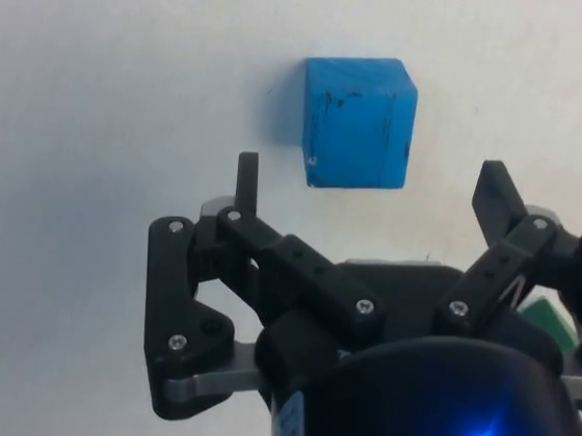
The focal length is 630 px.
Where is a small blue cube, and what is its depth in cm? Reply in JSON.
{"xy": [361, 101], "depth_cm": 28.6}
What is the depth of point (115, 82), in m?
0.329
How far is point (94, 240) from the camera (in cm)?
38.2
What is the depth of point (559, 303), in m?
0.425
